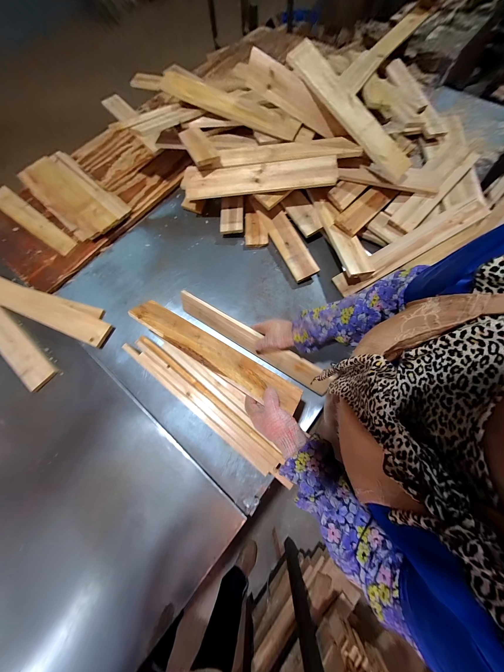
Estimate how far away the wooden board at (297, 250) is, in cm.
73.2
